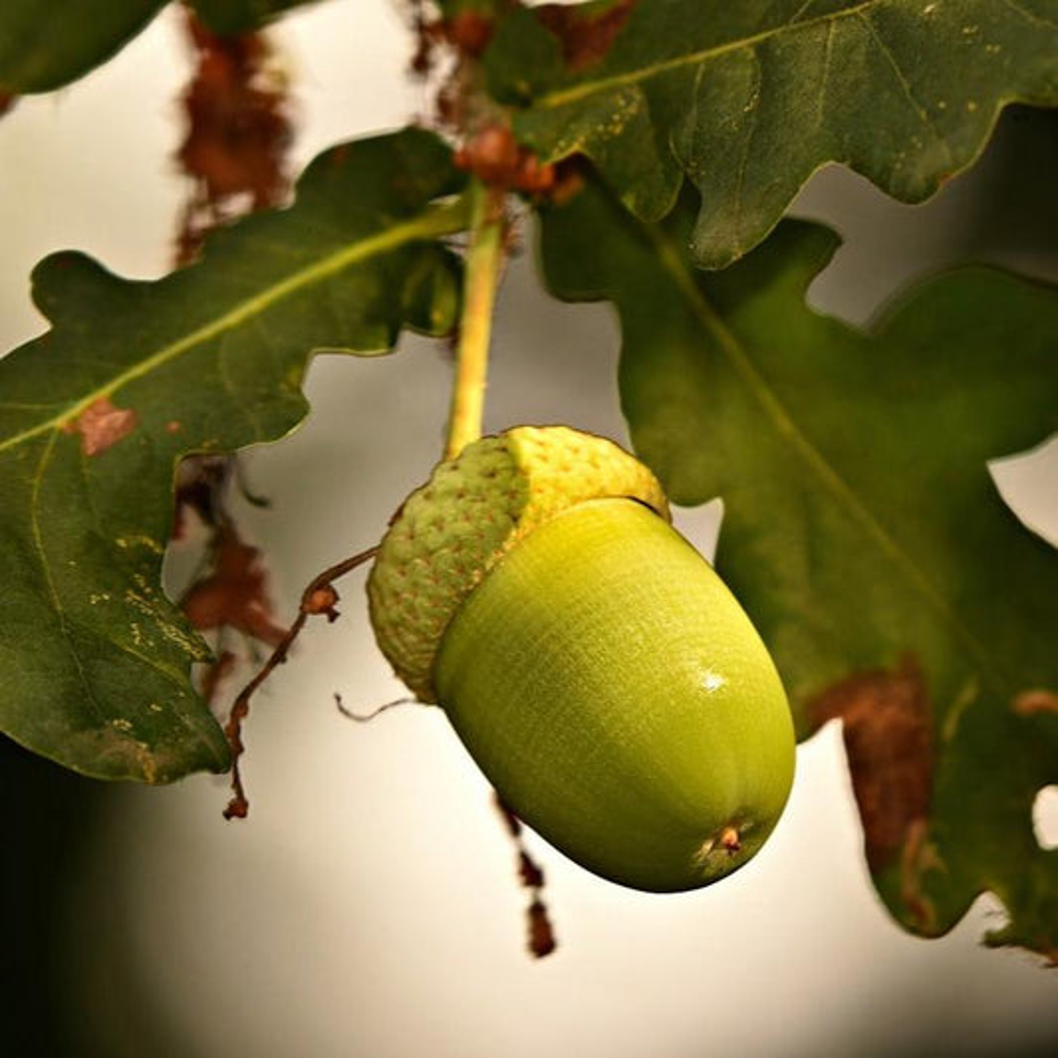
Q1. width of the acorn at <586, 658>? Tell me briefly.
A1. 1.6 centimetres wide.

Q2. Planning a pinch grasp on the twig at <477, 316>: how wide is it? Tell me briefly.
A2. It's about 0.2 centimetres across.

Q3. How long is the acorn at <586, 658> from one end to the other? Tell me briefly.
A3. It comes to about 2.6 centimetres.

